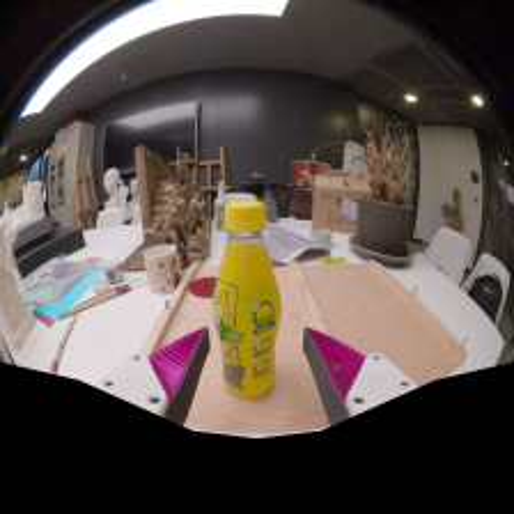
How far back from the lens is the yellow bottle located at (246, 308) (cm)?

About 15.3 cm.

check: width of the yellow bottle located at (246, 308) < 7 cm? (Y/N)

Y.

